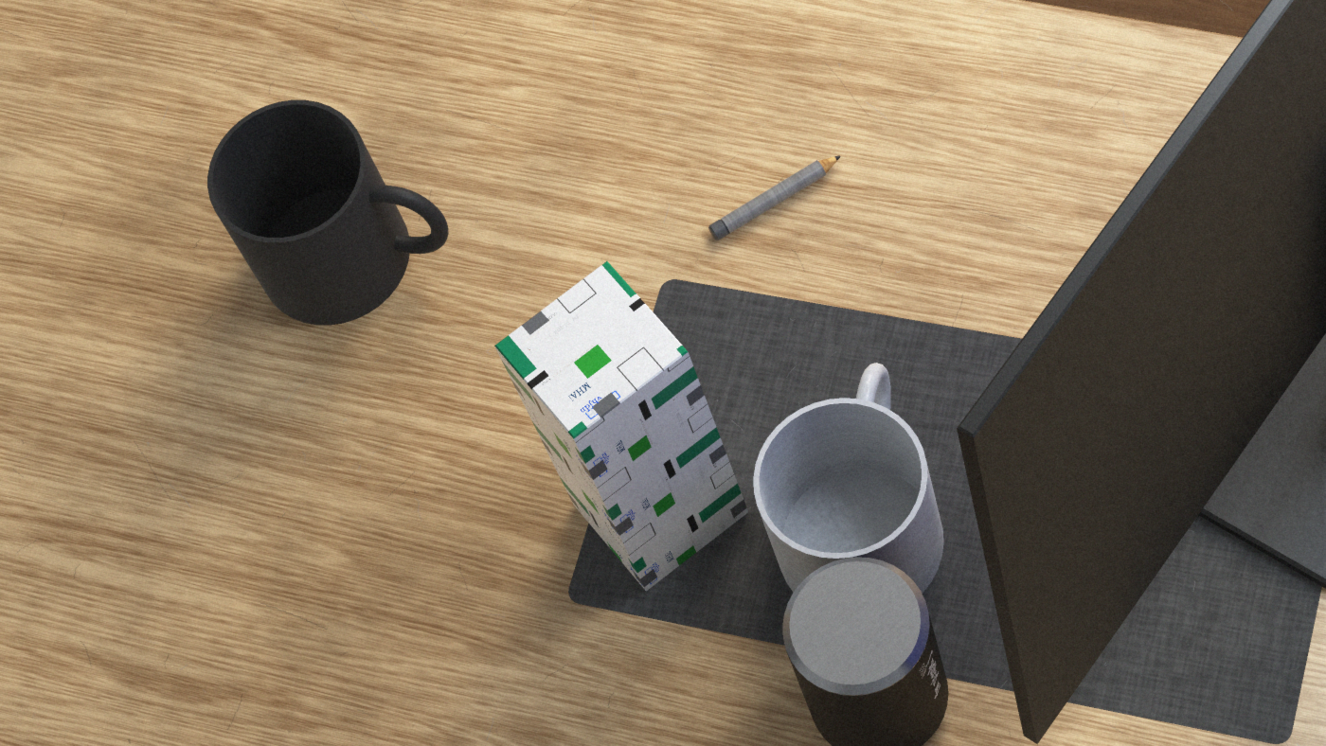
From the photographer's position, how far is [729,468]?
1700 mm

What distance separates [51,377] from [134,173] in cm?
13.9

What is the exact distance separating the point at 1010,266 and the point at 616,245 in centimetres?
22.8

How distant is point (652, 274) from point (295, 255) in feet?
0.675

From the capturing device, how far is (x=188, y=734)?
1.756 m

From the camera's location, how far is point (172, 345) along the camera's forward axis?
73.45 inches

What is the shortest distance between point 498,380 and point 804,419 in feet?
0.710

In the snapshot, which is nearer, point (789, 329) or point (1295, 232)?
point (1295, 232)

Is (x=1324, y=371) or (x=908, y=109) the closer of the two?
(x=1324, y=371)

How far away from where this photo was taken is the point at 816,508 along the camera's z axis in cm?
174.5

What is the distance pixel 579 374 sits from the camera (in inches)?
62.24

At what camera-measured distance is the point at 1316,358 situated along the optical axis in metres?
1.726

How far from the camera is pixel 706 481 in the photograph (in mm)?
1694

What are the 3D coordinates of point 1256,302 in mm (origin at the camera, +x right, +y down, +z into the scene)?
(274, -33, 1479)

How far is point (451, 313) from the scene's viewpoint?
1.842 m

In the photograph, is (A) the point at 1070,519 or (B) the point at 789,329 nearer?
(A) the point at 1070,519

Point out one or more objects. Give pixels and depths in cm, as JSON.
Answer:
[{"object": "can", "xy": [866, 654], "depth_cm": 159.0}, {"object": "box", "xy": [624, 424], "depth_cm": 158.9}]

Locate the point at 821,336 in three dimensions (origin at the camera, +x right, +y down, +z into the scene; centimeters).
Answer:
(8.9, -2.0, 179.5)
